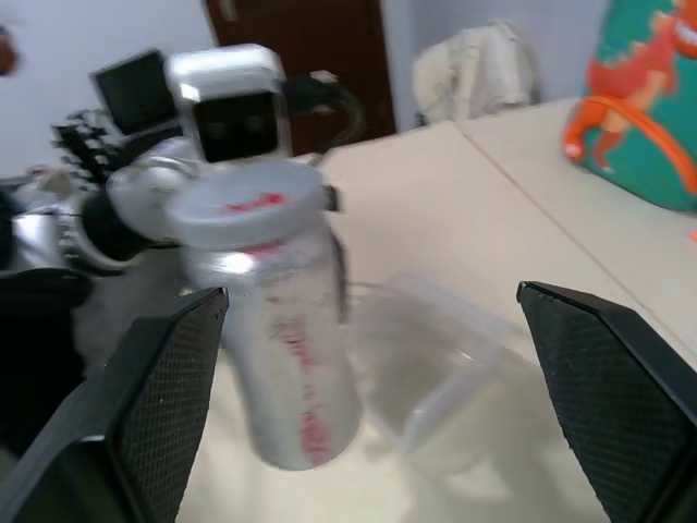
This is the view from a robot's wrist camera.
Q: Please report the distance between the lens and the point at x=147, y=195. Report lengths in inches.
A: Somewhere near 11.1 in.
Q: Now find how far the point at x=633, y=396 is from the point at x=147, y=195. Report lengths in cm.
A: They're about 28.6 cm apart.
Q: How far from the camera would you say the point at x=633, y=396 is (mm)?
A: That's 64 mm.
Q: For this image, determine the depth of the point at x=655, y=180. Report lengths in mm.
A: The point at x=655, y=180 sits about 424 mm away.
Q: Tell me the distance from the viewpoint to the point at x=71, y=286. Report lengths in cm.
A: I'd estimate 31.4 cm.
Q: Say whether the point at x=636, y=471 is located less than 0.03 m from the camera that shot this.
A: No
